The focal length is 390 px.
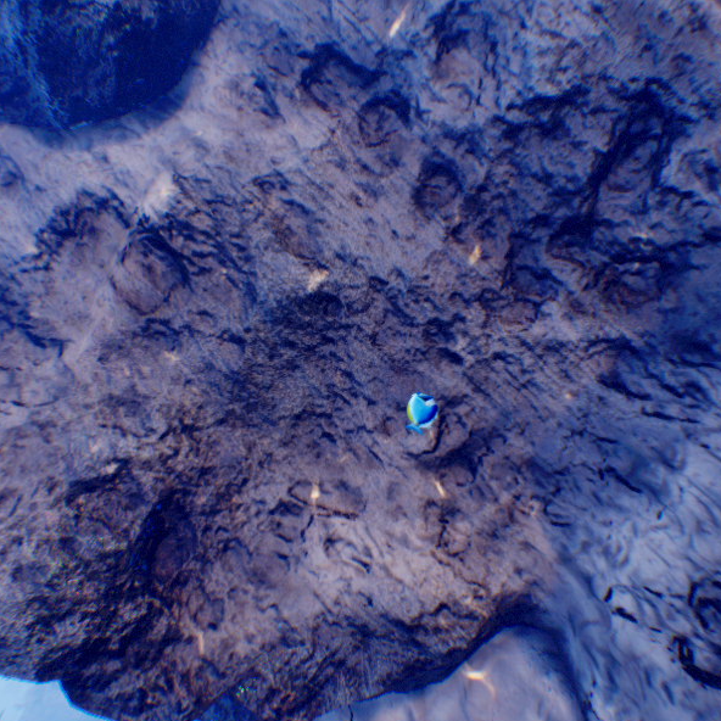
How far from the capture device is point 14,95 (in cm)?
375

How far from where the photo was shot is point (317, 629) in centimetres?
344

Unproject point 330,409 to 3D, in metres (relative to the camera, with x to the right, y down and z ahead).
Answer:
(-0.30, 0.50, 3.95)

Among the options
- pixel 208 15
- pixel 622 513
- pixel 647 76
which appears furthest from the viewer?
pixel 208 15

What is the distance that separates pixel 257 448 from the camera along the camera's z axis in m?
3.83

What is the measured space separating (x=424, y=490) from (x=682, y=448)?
2354 millimetres

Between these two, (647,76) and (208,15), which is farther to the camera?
(208,15)

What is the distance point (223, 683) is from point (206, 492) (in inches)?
58.8

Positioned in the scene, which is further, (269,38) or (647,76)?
(269,38)

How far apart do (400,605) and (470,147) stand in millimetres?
4129

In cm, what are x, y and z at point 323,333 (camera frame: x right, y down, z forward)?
(-37, -27, 383)

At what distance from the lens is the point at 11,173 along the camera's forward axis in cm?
380

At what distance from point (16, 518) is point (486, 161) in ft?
15.8

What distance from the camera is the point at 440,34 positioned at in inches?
139

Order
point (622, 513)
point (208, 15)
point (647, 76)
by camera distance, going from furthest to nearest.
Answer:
point (208, 15)
point (622, 513)
point (647, 76)

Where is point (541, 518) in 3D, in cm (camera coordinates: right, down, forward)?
(175, 152, 379)

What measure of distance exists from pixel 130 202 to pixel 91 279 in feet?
2.72

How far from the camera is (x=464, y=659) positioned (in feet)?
12.3

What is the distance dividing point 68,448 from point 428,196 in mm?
3837

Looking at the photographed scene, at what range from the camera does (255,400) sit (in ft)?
12.6

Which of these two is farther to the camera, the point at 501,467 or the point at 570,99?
the point at 501,467

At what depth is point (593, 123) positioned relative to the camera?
333 cm

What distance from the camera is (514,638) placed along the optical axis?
152 inches
